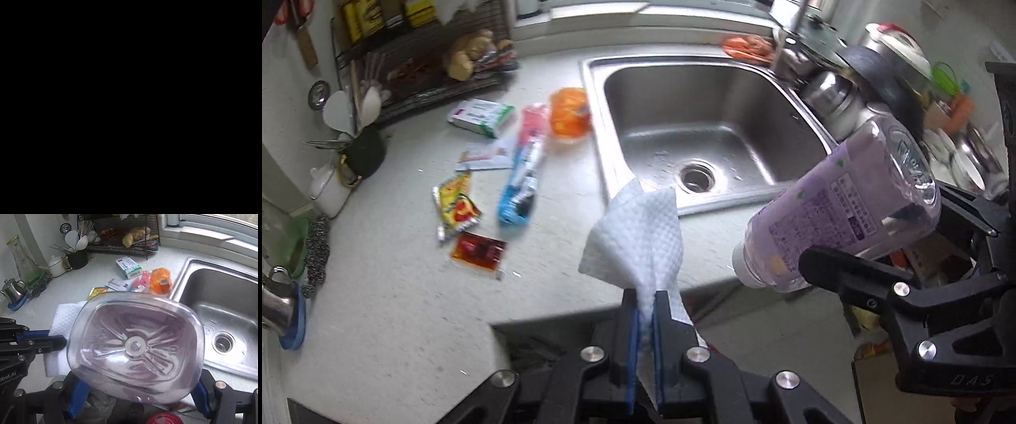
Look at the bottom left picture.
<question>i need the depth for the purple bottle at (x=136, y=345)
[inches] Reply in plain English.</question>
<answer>The distance between the lens and the purple bottle at (x=136, y=345) is 3.4 in.</answer>
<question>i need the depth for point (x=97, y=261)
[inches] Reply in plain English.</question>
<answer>The distance between the lens and point (x=97, y=261) is 23.3 in.</answer>
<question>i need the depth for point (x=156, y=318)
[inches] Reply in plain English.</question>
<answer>The distance between the lens and point (x=156, y=318) is 3.3 in.</answer>
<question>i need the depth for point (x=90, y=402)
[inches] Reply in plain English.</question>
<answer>The distance between the lens and point (x=90, y=402) is 30.2 in.</answer>
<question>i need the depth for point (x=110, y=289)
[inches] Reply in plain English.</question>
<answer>The distance between the lens and point (x=110, y=289) is 18.0 in.</answer>
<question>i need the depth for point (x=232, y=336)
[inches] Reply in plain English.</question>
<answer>The distance between the lens and point (x=232, y=336) is 18.5 in.</answer>
